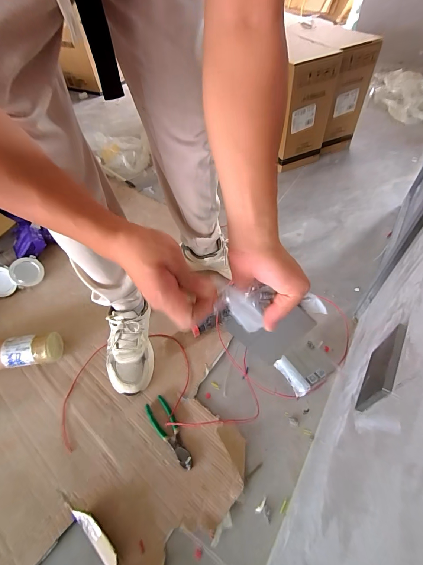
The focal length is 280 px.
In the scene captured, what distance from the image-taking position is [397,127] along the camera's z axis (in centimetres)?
131.1

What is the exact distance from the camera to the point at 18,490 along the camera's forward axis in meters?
0.551

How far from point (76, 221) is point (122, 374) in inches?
17.88

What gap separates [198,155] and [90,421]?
2.043 ft

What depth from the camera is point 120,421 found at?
61.8 cm

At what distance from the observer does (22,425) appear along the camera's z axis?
2.064ft

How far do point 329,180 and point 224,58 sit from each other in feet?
3.337

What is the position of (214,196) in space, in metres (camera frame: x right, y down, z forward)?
(0.008, -0.208, 0.665)

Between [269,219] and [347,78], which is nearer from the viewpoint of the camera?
[269,219]

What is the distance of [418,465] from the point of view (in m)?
0.174

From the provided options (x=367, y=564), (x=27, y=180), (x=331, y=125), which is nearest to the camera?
(x=367, y=564)

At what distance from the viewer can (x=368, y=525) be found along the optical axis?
20.1 cm

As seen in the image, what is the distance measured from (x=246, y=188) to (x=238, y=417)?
0.492 metres

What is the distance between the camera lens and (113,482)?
54.4 centimetres

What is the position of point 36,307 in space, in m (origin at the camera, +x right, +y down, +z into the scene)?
(-0.517, 0.074, 0.815)

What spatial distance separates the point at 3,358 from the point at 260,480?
0.641 m

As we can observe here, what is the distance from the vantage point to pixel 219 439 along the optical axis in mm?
575

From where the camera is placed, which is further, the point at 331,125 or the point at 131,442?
the point at 331,125

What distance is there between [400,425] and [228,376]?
461 mm

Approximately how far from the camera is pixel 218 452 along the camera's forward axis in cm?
56.1

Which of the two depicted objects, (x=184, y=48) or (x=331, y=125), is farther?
(x=331, y=125)

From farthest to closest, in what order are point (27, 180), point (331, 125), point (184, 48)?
1. point (331, 125)
2. point (184, 48)
3. point (27, 180)

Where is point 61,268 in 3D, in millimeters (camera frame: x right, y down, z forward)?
(-497, -47, 911)
